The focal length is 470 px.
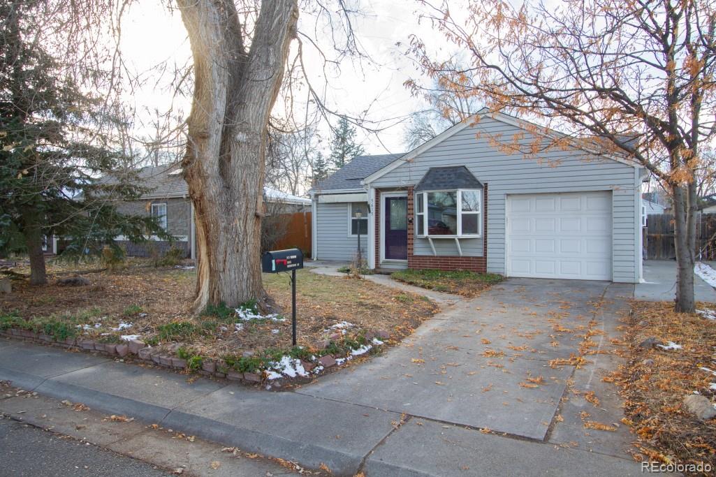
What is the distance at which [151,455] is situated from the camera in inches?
147

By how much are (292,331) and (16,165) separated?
661cm

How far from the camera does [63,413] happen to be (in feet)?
15.0

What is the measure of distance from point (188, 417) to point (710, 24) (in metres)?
7.95

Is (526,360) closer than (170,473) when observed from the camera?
No

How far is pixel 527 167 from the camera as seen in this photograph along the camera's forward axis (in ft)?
39.6

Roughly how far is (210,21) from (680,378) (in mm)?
6909

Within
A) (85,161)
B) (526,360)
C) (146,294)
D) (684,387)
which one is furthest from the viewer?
(146,294)

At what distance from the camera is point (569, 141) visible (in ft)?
25.7

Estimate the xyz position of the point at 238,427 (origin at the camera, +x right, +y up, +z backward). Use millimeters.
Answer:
(-1011, -1603, -4020)

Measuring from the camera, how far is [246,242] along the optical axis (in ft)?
22.1

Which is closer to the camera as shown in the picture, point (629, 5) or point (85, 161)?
point (629, 5)

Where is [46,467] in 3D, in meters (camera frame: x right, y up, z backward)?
(-2.32, -1.71, -3.54)

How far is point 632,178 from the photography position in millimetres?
10938

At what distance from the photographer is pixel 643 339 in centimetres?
588

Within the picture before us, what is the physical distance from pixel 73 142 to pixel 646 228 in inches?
791

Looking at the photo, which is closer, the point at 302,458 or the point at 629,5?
the point at 302,458

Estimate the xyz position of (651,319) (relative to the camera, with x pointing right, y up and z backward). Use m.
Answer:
(4.32, -1.19, -6.99)

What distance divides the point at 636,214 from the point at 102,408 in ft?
36.5

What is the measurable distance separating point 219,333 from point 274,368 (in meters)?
1.34

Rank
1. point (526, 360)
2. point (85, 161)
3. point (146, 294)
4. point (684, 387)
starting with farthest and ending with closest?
point (146, 294)
point (85, 161)
point (526, 360)
point (684, 387)

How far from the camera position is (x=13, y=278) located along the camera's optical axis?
36.0 ft

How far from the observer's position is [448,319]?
7.85 m
